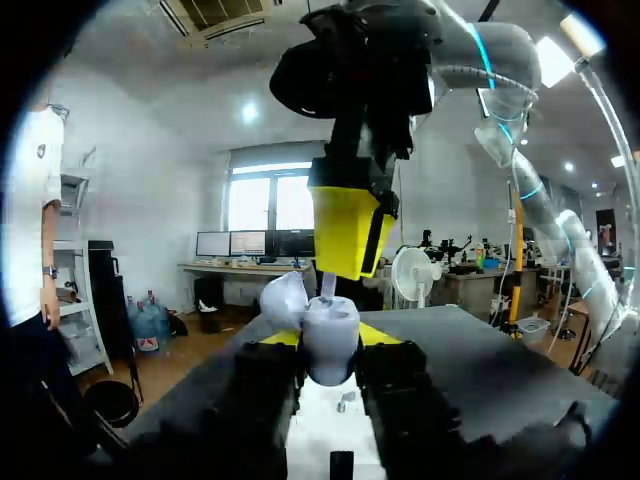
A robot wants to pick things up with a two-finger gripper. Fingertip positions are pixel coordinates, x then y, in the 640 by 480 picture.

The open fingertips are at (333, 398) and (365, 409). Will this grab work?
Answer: Yes

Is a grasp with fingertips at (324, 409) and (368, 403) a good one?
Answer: Yes

